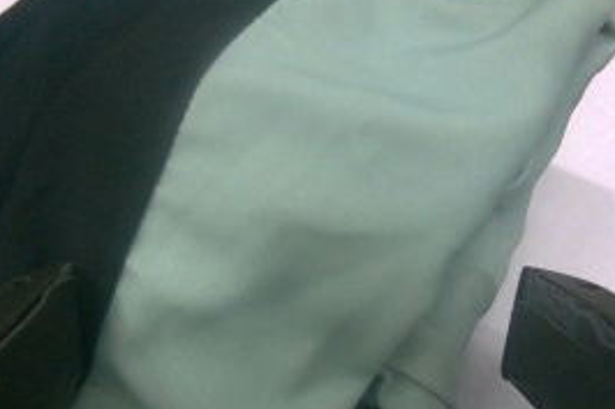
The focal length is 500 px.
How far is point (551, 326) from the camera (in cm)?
8.3
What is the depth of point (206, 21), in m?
0.11
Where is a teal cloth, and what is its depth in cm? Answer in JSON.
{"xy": [384, 102], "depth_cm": 9.1}
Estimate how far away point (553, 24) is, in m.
0.10
